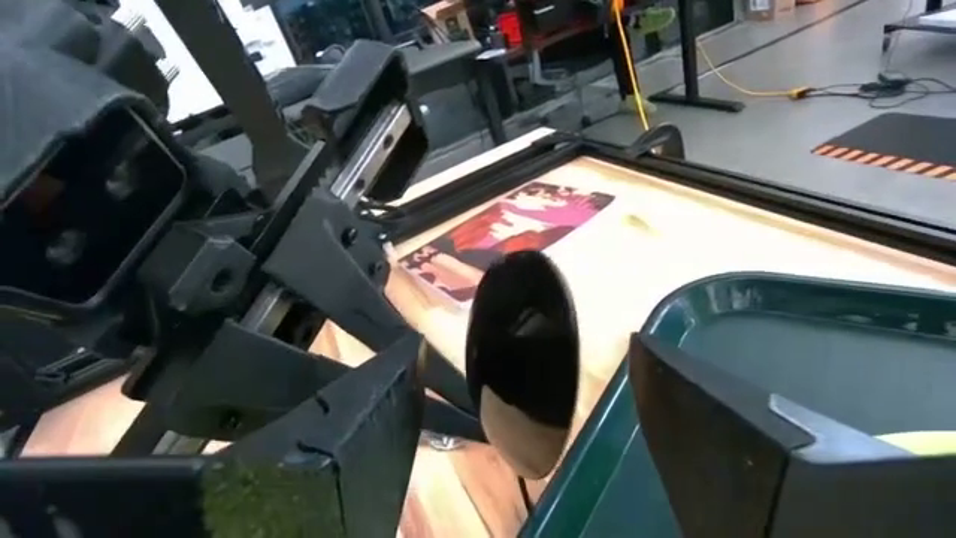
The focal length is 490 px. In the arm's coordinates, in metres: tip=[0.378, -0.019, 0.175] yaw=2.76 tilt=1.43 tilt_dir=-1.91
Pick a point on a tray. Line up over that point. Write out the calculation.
Tray: at (844, 344)
Where the gripper would land: (538, 369)
Offset right in the picture ≈ 0.173 m
Offset up in the picture ≈ 0.161 m
Picture right, in the arm's axes = (cos(yaw), sin(yaw)) = (cos(2.76), sin(2.76)) = (-0.928, 0.372)
Picture up, in the arm's axes = (-sin(yaw), cos(yaw)) = (-0.372, -0.928)
Move = offset right × picture right + offset up × picture up = 0.173 × (-0.928, 0.372) + 0.161 × (-0.372, -0.928) = (-0.220, -0.085) m
New position = tip + move = (0.378, -0.019) + (-0.220, -0.085) = (0.158, -0.104) m
Length of the move = √((-0.220)² + (-0.085)²) = 0.236 m
Already lined up (within 0.02 m)? 0.236 ≥ 0.02, so no
